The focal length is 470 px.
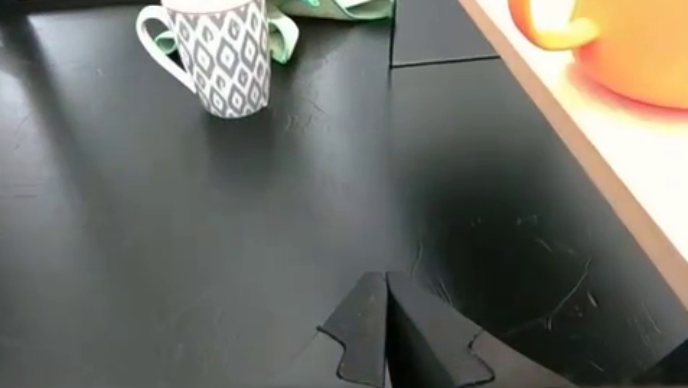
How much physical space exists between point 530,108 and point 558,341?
0.24m

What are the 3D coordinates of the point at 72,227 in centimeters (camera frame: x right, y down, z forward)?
(-20.3, 2.5, 34.2)

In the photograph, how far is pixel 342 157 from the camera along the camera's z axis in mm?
391

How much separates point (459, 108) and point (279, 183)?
185 mm

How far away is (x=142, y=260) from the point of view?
31.8 cm

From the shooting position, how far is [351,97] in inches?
17.91

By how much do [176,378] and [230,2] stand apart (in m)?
0.28

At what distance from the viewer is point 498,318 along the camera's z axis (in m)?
0.28

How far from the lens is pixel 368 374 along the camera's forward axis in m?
0.06

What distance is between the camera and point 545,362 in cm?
25.5

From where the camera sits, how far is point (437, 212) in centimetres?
34.2

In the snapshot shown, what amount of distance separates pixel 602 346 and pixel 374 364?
25.1 cm

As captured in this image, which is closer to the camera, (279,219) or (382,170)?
(279,219)

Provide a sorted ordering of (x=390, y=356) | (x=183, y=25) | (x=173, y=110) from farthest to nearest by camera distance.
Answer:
(x=173, y=110)
(x=183, y=25)
(x=390, y=356)

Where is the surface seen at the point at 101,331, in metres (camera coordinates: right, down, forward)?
(-0.149, 0.084, 0.279)

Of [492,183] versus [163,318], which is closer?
[163,318]

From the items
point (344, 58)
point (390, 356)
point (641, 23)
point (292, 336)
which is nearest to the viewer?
point (390, 356)

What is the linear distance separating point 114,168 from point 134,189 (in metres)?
0.04

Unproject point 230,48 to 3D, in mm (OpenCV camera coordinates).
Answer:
(-94, -119, 384)

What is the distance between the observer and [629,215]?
0.15 metres

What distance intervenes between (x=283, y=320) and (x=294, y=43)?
0.36 meters

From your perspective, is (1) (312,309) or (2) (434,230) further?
(2) (434,230)

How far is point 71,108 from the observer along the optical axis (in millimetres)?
458
